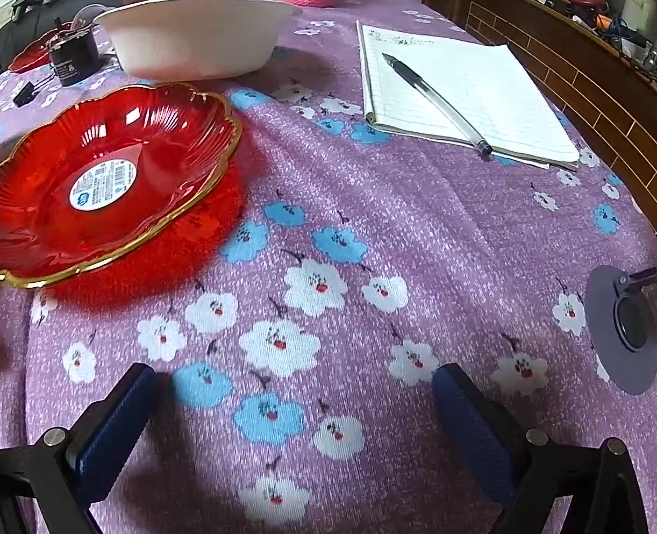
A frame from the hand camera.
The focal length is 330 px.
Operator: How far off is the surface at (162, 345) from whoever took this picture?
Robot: It's about 11.4 cm away.
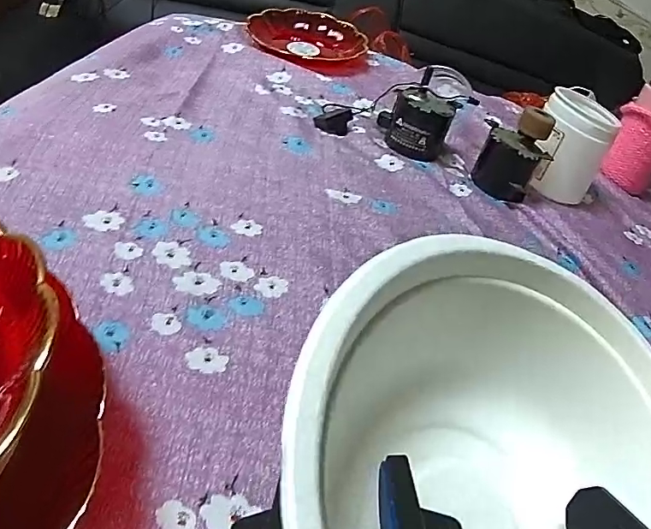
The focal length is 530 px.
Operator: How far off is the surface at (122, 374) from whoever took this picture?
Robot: It's about 24.7 cm away.
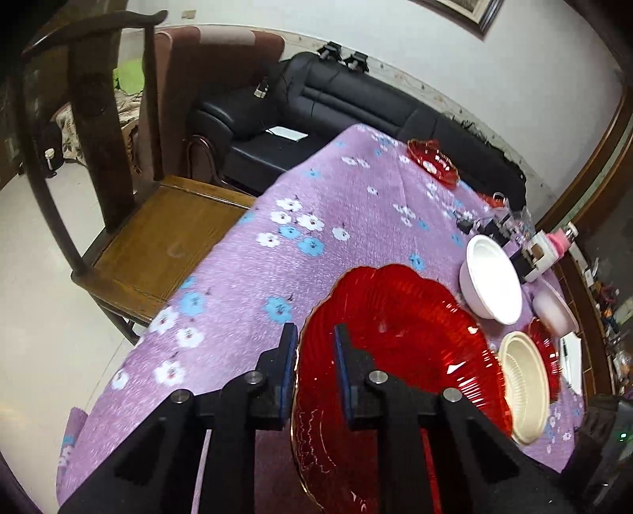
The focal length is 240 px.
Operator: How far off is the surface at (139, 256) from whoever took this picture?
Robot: It's about 44.3 cm away.
